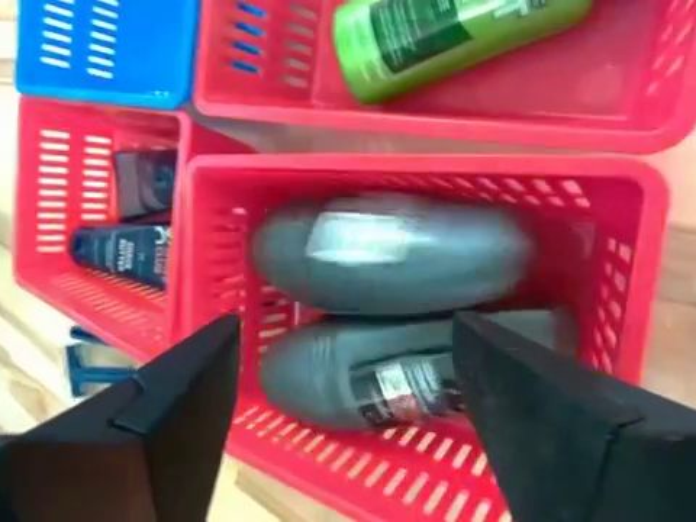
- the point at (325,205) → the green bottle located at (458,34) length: 69 mm
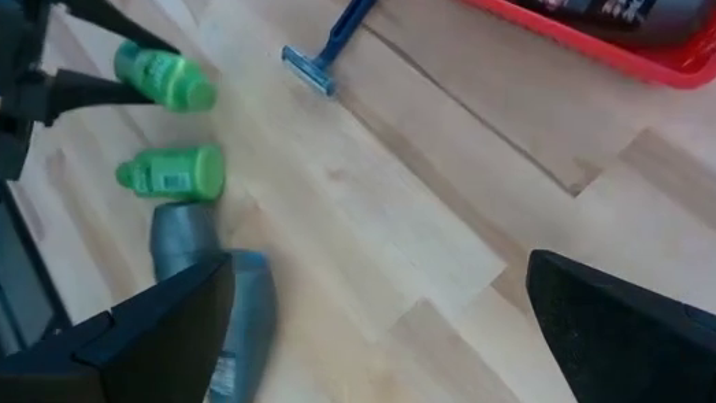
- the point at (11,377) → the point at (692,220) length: 224 mm
